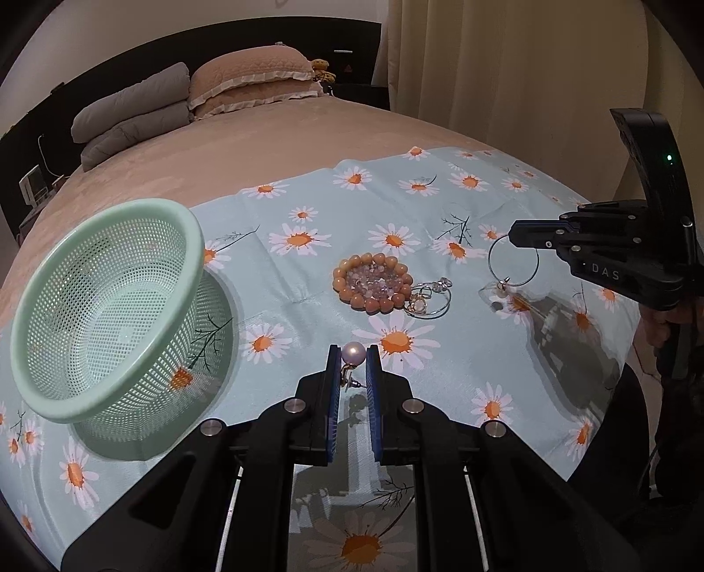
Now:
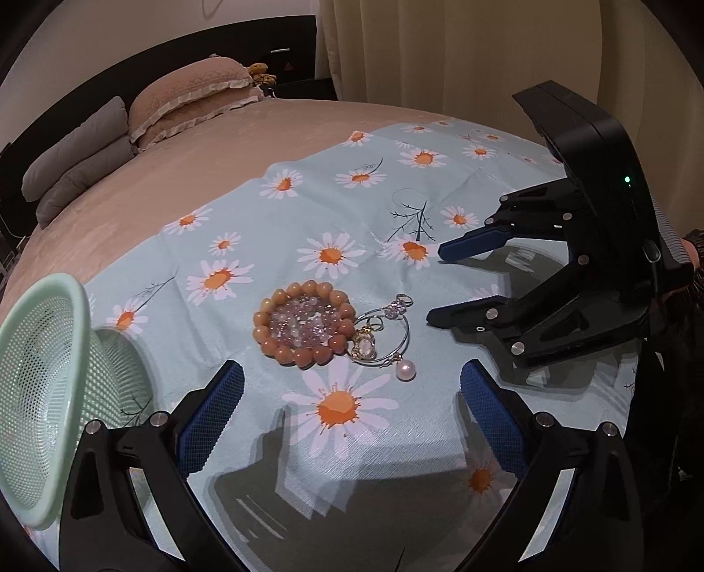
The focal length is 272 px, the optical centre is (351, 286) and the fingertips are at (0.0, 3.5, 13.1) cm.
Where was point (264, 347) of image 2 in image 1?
[342, 293]
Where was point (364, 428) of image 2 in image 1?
[415, 357]
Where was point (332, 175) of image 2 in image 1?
[395, 180]
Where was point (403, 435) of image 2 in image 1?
[442, 365]
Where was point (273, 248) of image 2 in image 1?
[347, 226]
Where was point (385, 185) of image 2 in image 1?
[438, 197]
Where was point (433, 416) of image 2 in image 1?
[465, 356]
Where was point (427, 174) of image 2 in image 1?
[471, 195]
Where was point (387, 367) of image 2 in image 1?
[433, 321]
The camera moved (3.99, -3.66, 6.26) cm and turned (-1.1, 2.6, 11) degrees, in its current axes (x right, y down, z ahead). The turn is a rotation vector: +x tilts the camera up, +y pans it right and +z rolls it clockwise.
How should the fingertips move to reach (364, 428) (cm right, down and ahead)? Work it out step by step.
Match in image 1: (415, 357)
Lens distortion: too large to triangulate
Estimated depth ≈ 13.1 cm
Right of the camera ≈ 0.7 cm
Down from the camera ≈ 7.6 cm
Offset = (right, down, depth) − fingertips = (0.7, 7.6, 13.1) − (0.0, 3.5, 13.1) = (0.7, 4.1, 0.0) cm
Between the fingers? no
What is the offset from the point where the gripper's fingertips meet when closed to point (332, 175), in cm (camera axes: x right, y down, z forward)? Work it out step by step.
Match in image 1: (395, 180)
Lens distortion: too large to triangulate
Estimated depth ≈ 31.9 cm
Right of the camera ≈ -2.3 cm
Down from the camera ≈ -13.9 cm
Offset = (right, down, depth) − fingertips = (-2.3, -13.9, 31.9) − (0.0, 3.5, 13.1) = (-2.3, -17.4, 18.8) cm
Between the fingers? no
